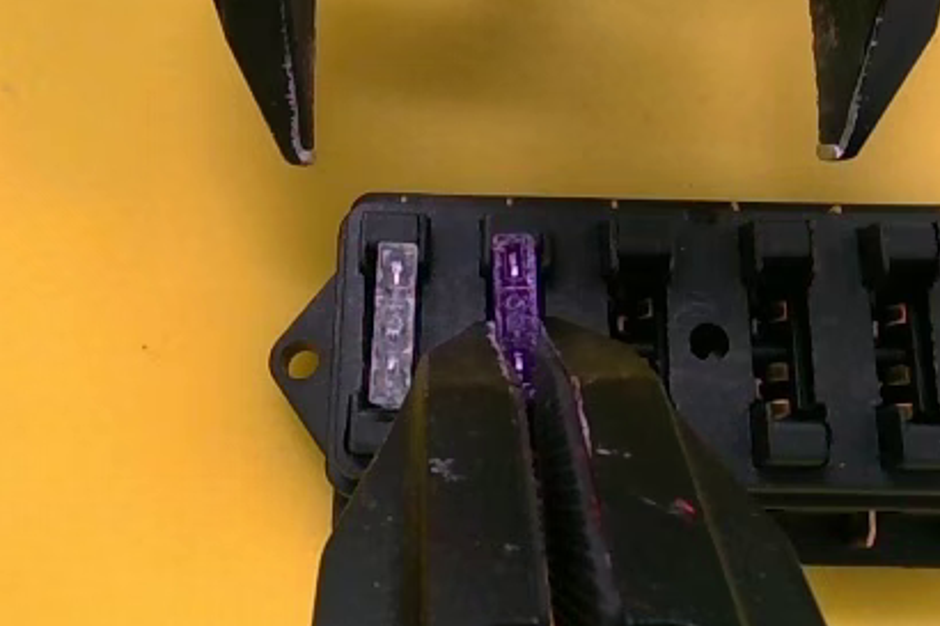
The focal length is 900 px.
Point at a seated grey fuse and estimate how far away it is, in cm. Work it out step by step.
Location: (393, 315)
Edges: (387, 409), (400, 242)
Size in the image = √((400 − 387)² + (409 − 242)²) = 168 px
Actual size ≈ 2.0 cm
Distance = focal length × actual size ÷ size in the image = 900 × 2.0 ÷ 168 = 10.7 cm
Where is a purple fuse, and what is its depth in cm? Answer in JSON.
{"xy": [512, 283], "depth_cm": 10.6}
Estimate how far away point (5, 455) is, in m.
0.127
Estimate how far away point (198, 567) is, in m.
0.123
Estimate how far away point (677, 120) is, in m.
0.145
